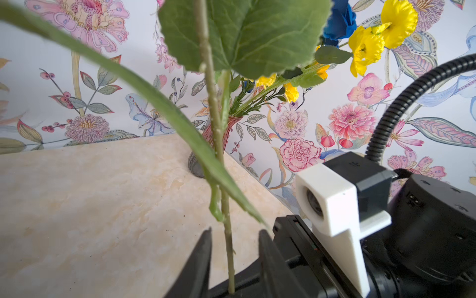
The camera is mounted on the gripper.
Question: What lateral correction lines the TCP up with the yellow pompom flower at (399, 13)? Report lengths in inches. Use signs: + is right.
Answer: 10.6

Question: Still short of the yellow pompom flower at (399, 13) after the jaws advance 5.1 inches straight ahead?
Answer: Yes

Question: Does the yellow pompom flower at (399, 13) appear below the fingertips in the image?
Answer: No

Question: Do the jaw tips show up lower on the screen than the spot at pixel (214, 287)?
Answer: No

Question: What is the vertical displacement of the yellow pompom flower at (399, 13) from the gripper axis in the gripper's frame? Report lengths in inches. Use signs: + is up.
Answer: 5.7

